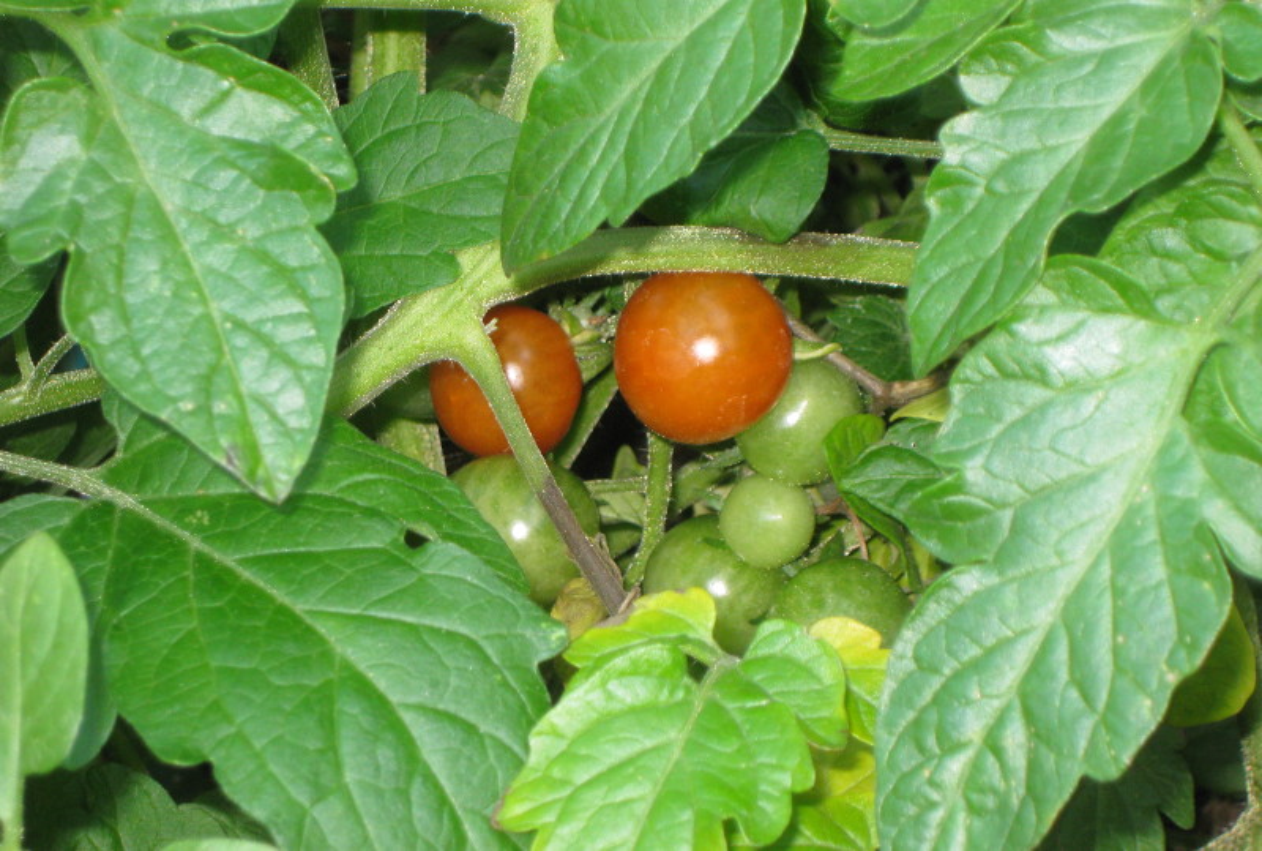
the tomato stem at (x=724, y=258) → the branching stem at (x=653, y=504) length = 0.046 metres.
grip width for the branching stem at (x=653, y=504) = 0.004 metres.
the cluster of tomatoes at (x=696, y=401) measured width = 0.083 metres.
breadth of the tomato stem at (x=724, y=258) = 0.006 metres.
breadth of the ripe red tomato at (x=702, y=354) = 0.028 metres.
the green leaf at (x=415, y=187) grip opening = 0.026 metres.
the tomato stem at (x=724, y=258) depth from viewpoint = 0.289 metres.
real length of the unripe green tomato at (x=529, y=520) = 0.025 metres.
